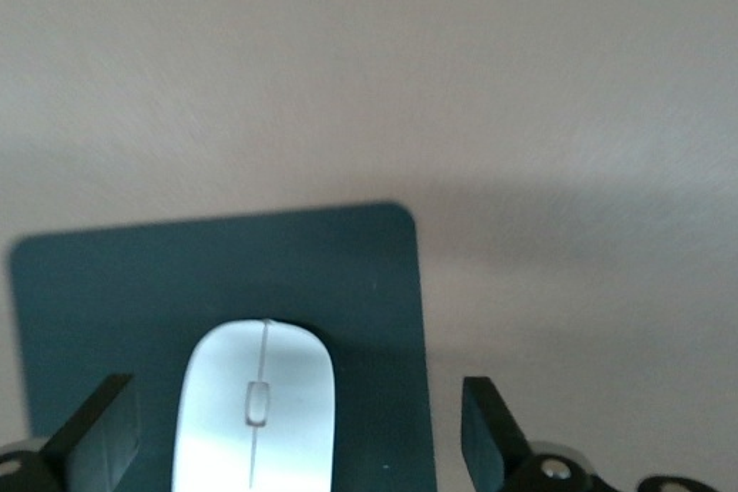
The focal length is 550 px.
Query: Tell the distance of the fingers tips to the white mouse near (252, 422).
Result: 0.036 meters
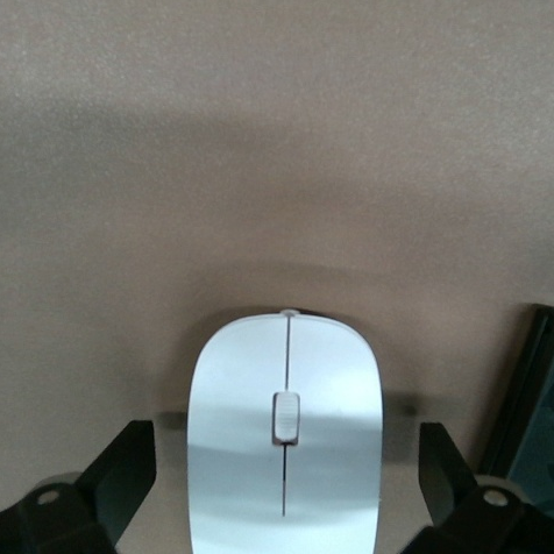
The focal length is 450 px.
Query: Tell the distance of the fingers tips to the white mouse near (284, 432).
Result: 0.047 meters
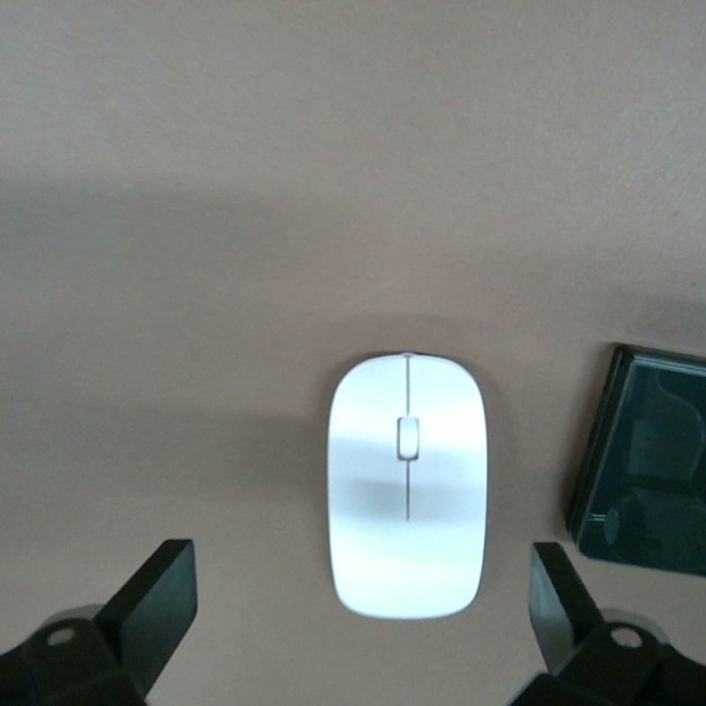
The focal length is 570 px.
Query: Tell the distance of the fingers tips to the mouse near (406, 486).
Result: 0.041 meters
